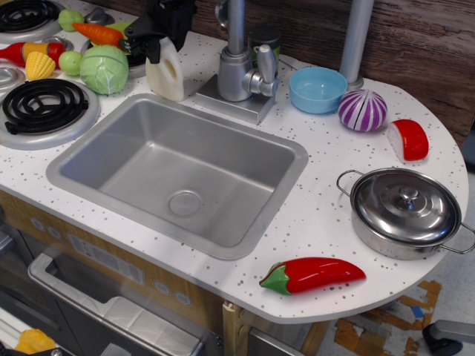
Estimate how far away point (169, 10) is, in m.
0.46
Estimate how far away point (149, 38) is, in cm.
50.4
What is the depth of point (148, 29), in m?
0.49
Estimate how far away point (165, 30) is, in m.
0.49
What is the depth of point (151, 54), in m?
0.53
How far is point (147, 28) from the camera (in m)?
0.49
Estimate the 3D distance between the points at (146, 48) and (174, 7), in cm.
7.5
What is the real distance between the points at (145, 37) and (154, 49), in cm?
2.1
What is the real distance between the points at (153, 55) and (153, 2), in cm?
6.8
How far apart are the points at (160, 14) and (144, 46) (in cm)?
5.0
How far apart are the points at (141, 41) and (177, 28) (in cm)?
5.2
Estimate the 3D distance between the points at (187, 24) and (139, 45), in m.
0.06
